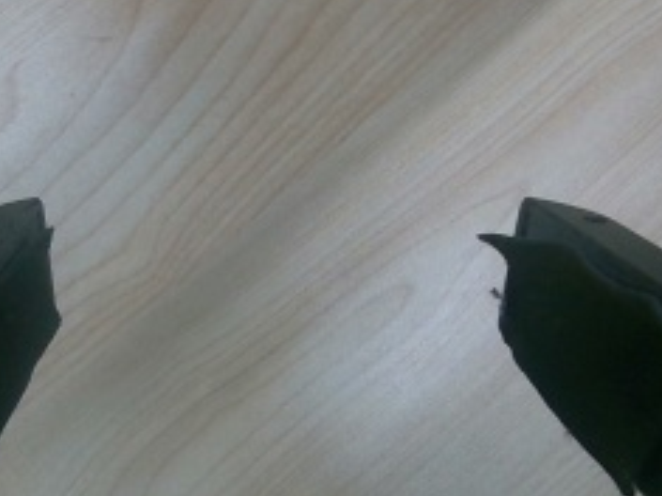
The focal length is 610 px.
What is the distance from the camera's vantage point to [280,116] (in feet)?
0.634

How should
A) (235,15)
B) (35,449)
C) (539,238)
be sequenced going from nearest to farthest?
(539,238)
(35,449)
(235,15)

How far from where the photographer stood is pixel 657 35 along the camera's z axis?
220 mm

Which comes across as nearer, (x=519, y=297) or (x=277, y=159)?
(x=519, y=297)

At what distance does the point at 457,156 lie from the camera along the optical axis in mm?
203

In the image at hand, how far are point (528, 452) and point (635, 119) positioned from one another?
4.44 inches

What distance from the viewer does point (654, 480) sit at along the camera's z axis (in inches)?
3.23

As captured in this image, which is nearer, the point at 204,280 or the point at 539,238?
the point at 539,238

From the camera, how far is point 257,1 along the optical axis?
0.642ft

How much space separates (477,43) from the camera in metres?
0.208

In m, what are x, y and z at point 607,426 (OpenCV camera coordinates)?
(0.037, 0.024, 0.088)

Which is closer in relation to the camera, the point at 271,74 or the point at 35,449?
the point at 35,449

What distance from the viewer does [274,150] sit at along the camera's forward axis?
7.56 inches

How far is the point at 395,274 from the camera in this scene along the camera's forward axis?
196mm

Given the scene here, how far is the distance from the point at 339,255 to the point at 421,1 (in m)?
0.088

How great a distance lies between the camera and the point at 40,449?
0.559 feet

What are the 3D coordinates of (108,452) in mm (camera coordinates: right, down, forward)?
(-66, 61, 174)

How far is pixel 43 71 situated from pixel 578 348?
0.167m

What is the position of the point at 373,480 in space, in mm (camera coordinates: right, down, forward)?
(12, 70, 188)

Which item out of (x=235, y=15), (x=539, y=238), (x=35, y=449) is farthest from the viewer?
(x=235, y=15)

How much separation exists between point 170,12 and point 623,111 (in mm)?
151

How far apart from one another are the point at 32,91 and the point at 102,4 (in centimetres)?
3.6
